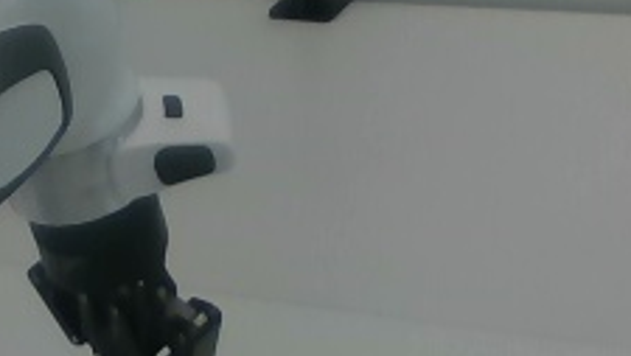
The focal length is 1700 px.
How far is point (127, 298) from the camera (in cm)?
97.8
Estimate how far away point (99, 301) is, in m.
1.002
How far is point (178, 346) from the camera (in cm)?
97.2
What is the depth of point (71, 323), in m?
1.045
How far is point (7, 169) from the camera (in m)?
0.819
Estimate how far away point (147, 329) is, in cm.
98.9
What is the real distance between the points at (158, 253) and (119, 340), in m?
0.105
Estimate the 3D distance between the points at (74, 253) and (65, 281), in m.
0.025
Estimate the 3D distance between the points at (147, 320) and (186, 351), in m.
0.030
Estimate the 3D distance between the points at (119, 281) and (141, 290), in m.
0.018
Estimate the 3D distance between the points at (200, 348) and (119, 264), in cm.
7.5
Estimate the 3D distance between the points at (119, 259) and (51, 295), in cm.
10.5
